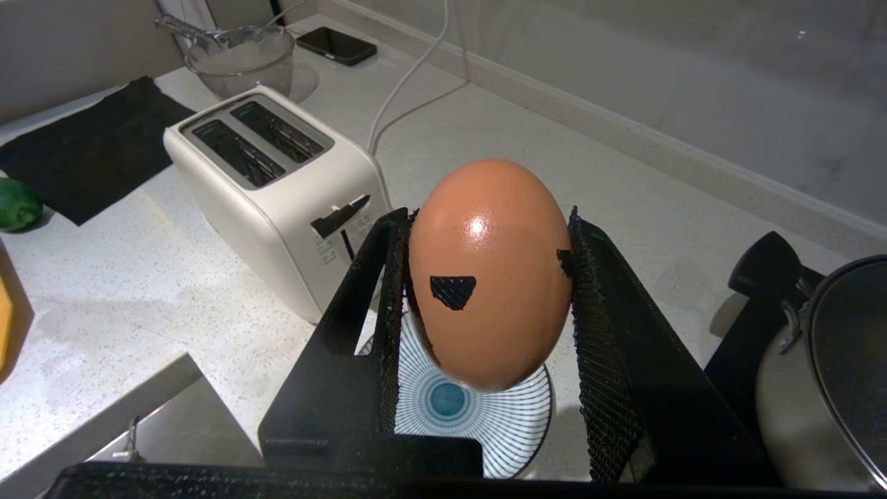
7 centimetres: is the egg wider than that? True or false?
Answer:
false
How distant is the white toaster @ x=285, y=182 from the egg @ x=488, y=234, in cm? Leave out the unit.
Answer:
31.9
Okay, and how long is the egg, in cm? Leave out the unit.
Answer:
5.5
